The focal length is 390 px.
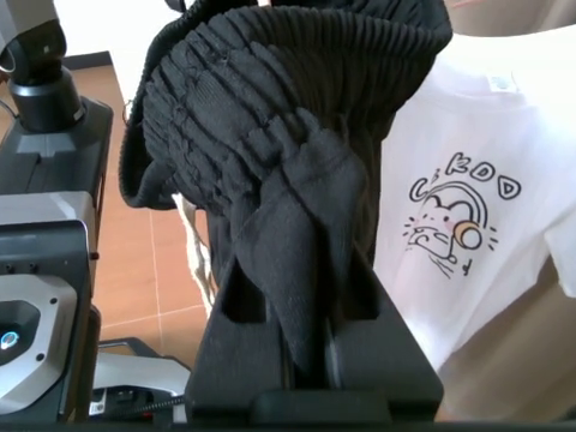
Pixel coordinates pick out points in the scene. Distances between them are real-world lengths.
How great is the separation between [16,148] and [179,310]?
3.015ft

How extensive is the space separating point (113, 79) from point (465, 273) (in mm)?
2307

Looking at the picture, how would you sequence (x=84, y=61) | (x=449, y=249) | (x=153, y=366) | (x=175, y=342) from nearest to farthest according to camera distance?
(x=449, y=249) → (x=153, y=366) → (x=175, y=342) → (x=84, y=61)

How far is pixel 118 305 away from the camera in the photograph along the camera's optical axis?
4.340 ft

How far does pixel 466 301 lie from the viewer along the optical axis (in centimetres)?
68.8

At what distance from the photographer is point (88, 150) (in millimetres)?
537

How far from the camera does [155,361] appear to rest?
3.117 ft

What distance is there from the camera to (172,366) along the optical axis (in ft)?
3.10

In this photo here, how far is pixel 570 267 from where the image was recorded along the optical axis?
0.59 m

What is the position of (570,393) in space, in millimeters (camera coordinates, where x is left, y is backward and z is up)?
(-558, -799, -351)

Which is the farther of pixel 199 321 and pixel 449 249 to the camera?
pixel 199 321

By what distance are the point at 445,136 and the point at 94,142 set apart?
497 mm

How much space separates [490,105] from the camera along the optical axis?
19.48 inches

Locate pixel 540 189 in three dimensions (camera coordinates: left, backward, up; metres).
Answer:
(-0.334, -0.535, 0.036)

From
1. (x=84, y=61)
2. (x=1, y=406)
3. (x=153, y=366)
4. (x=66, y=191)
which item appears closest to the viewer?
(x=1, y=406)

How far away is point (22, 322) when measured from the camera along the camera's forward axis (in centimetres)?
37.9

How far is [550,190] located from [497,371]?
569mm

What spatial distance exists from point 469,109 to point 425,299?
0.39m

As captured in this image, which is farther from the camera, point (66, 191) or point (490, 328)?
point (490, 328)

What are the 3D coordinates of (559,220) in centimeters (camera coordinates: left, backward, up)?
(-39.0, -58.2, -0.6)

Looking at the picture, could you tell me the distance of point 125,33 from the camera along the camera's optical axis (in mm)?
1706

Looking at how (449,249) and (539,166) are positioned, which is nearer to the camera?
(539,166)

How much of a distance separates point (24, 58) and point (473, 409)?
126.0 cm
